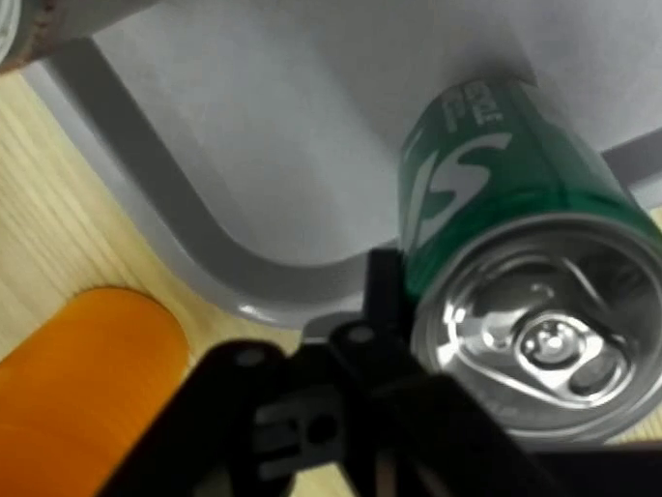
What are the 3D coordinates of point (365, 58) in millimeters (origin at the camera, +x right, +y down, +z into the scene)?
(12, -65, 237)

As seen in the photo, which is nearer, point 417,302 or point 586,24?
point 417,302

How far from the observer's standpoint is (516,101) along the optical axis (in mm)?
188

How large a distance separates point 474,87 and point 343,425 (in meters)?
0.124

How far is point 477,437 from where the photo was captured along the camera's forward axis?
0.282ft

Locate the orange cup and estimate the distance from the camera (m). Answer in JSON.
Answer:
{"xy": [50, 412], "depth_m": 0.247}

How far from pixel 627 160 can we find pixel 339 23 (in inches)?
4.34

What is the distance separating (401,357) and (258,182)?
165mm

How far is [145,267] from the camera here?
29.8 cm

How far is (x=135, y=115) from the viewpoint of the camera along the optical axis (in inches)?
10.18

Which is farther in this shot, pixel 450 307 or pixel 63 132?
pixel 63 132

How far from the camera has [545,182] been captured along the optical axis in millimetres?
139

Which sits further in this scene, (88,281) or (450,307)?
(88,281)

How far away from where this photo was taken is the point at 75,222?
0.957 ft

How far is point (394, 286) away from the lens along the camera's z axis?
147mm

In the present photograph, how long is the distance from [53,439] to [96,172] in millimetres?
91

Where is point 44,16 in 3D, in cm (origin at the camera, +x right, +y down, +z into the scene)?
(-5.7, -4.7, 14.6)

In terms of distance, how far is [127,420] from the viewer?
261 mm
